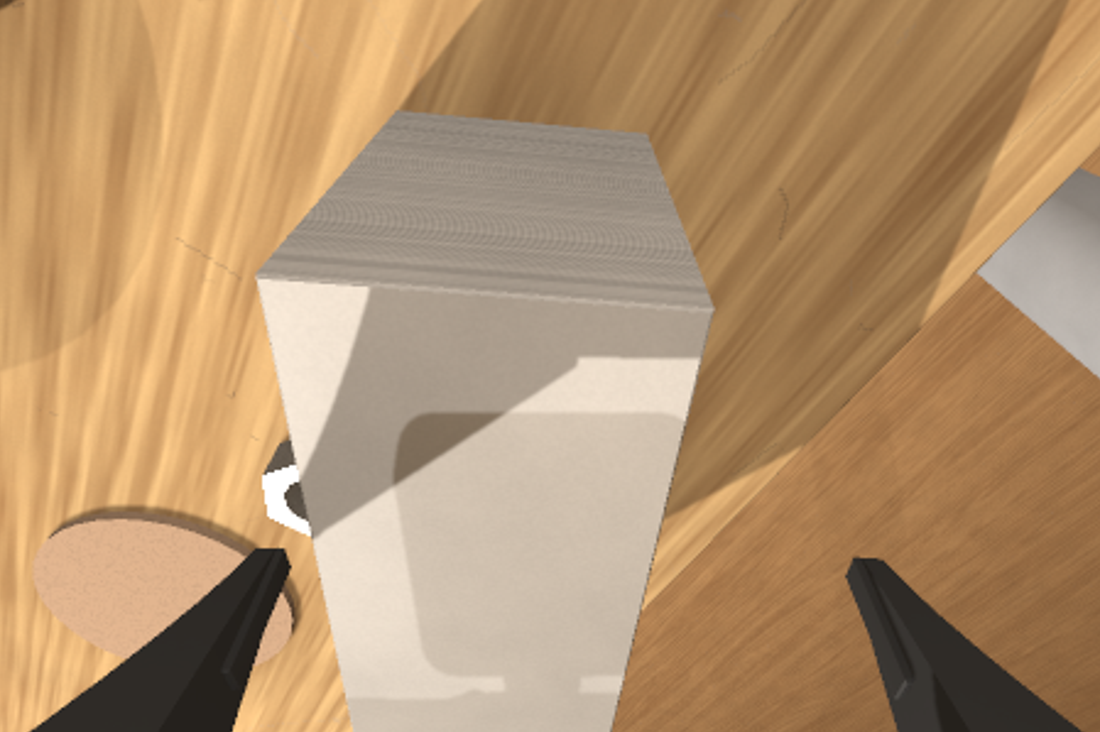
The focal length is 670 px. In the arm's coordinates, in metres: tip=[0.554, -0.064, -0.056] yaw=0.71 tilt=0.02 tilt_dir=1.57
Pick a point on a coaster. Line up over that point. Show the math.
Coaster: pixel (140, 578)
Spot straight below the gripper: (569, 547)
Error right in the image ~ -0.166 m
Error up in the image ~ -0.117 m
Image right, in the arm's axes = (cos(yaw), sin(yaw)) = (cos(0.71), sin(0.71)) = (0.758, 0.652)
Image up, in the arm's axes = (-sin(yaw), cos(yaw)) = (-0.652, 0.758)
Move = error right * image right + error up * image up = -0.166 * (0.758, 0.652) + (-0.117) * (-0.652, 0.758) = (-0.050, -0.197) m
Target = tip + move = (0.554, -0.064) + (-0.050, -0.197) = (0.504, -0.261) m
Length of the move = sqrt((-0.050)**2 + (-0.197)**2) = 0.203 m
Lined up to begin with (within 0.02 m)? 0.203 >= 0.02, so no
